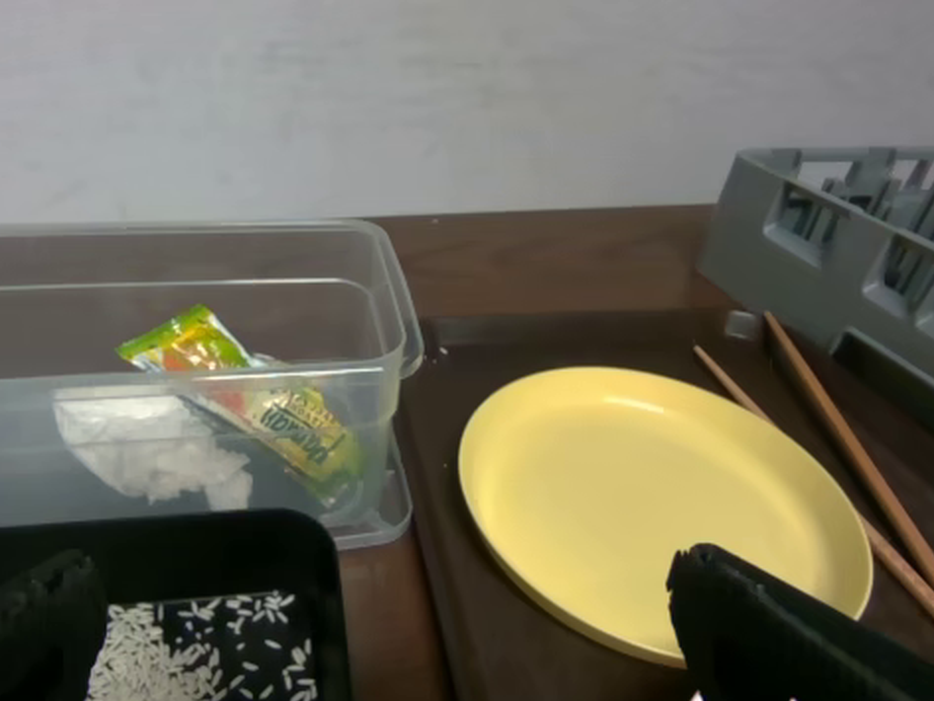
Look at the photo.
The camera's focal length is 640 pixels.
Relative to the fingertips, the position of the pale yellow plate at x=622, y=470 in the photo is higher.
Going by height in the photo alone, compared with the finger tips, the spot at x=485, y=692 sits lower.
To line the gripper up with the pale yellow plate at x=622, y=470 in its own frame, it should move 5.0 inches to the right and 5.1 inches down.
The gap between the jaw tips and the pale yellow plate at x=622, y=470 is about 10.7 inches.
